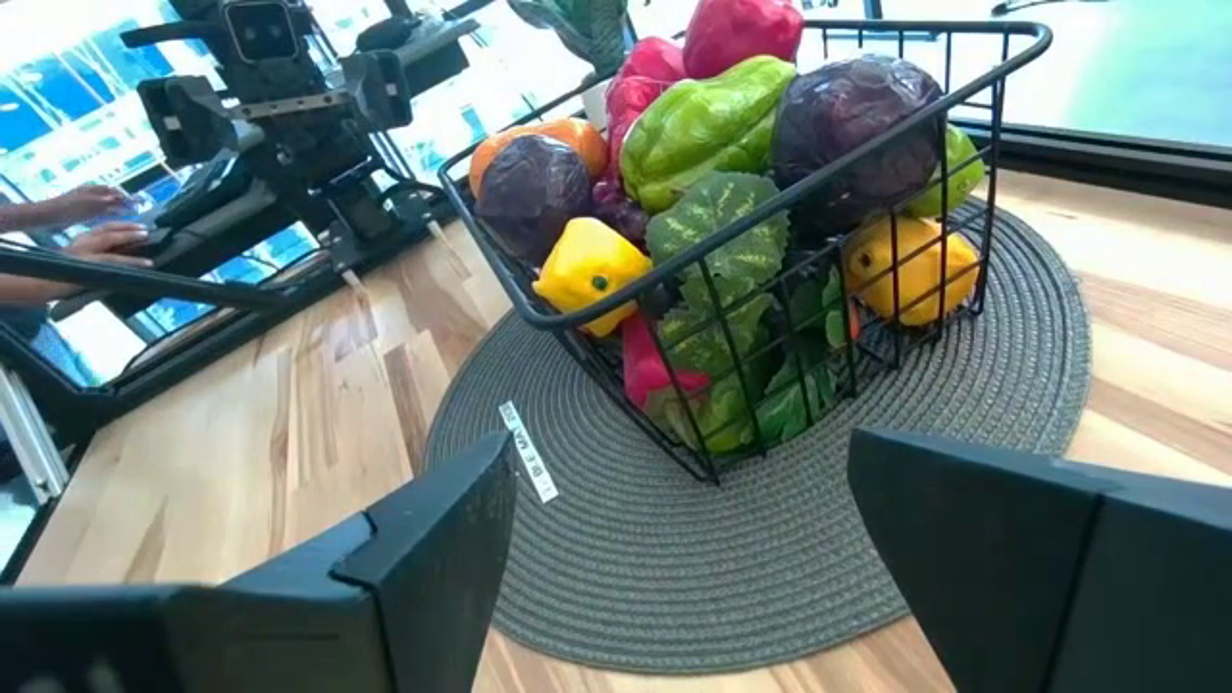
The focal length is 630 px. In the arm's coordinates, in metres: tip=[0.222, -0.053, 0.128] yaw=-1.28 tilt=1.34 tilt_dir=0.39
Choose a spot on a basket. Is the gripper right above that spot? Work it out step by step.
Basket: at (713, 424)
Going straight down, the gripper lands: below the image
Offset right in the image ≈ -0.013 m
Offset up in the image ≈ 0.123 m
Image right, in the arm's axes = (cos(yaw), sin(yaw)) = (cos(-1.28), sin(-1.28)) = (0.287, -0.958)
Image up, in the arm's axes = (-sin(yaw), cos(yaw)) = (0.958, 0.287)
Move = offset right × image right + offset up × image up = -0.013 × (0.287, -0.958) + 0.123 × (0.958, 0.287) = (0.114, 0.048) m
New position = tip + move = (0.222, -0.053) + (0.114, 0.048) = (0.336, -0.005) m
Length of the move = √(0.114² + 0.048²) = 0.124 m
Lined up (within 0.02 m)? 0.124 ≥ 0.02, so no
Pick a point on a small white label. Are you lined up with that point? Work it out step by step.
Small white label: at (528, 453)
Going straight down, the gripper lands: below the image
Offset right in the image ≈ -0.127 m
Offset up in the image ≈ 0.177 m
Image right, in the arm's axes = (cos(yaw), sin(yaw)) = (cos(-1.28), sin(-1.28)) = (0.287, -0.958)
Image up, in the arm's axes = (-sin(yaw), cos(yaw)) = (0.958, 0.287)
Move = offset right × image right + offset up × image up = -0.127 × (0.287, -0.958) + 0.177 × (0.958, 0.287) = (0.133, 0.172) m
New position = tip + move = (0.222, -0.053) + (0.133, 0.172) = (0.355, 0.119) m
Length of the move = √(0.133² + 0.172²) = 0.217 m
Lined up (within 0.02 m)? 0.217 ≥ 0.02, so no
